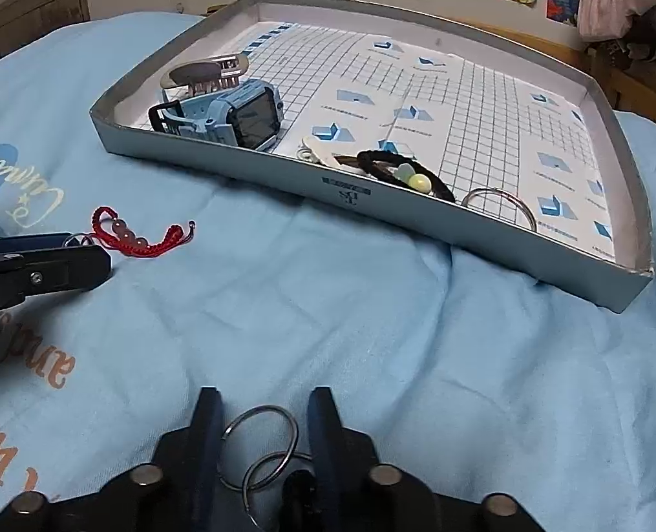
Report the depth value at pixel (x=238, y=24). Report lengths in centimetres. 34
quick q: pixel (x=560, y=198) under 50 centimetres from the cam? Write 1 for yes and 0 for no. 1
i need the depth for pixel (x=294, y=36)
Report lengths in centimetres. 33
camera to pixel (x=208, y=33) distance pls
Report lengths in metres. 0.31
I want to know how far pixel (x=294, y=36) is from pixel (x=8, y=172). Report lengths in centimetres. 27
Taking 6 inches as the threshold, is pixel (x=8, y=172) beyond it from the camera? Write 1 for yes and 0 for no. 1
